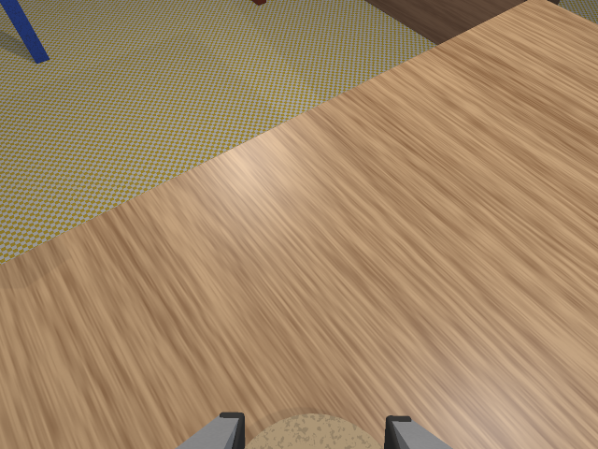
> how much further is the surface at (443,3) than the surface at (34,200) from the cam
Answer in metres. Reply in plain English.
The depth of the surface at (443,3) exceeds that of the surface at (34,200) by 0.35 metres.
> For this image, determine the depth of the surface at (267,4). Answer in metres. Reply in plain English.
Looking through the camera, the surface at (267,4) is about 1.78 metres away.
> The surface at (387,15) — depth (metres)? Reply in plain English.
From the lens, the surface at (387,15) is about 1.74 metres away.
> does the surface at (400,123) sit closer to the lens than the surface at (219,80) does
Yes
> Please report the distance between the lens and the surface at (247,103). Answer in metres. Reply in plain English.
The surface at (247,103) is at a depth of 1.40 metres.
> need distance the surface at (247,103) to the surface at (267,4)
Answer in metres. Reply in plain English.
In the real scene, the surface at (247,103) and the surface at (267,4) are separated by 0.68 metres, point to point.
